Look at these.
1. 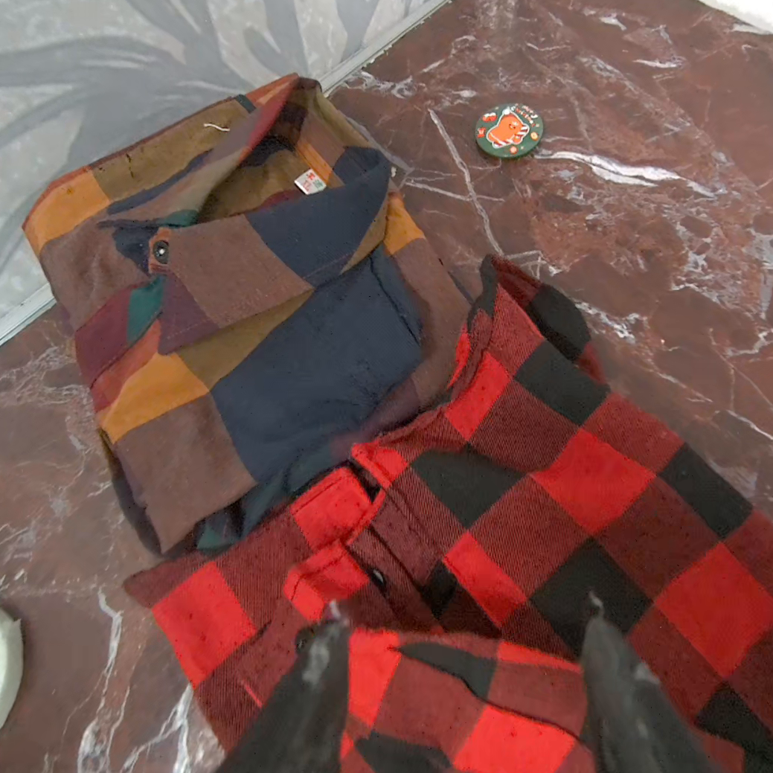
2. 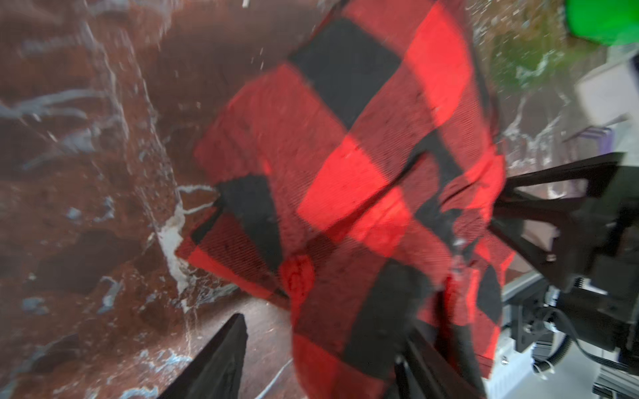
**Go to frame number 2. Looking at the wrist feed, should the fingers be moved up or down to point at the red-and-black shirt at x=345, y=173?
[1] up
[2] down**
[1]

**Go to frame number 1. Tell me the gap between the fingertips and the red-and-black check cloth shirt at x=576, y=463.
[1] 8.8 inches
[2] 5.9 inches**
[2]

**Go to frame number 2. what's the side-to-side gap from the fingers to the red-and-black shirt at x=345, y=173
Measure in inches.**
0.5 inches right.

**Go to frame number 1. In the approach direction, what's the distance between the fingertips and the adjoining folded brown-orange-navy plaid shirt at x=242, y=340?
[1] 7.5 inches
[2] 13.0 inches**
[1]

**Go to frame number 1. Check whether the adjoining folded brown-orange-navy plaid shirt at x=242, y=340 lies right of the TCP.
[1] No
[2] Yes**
[1]

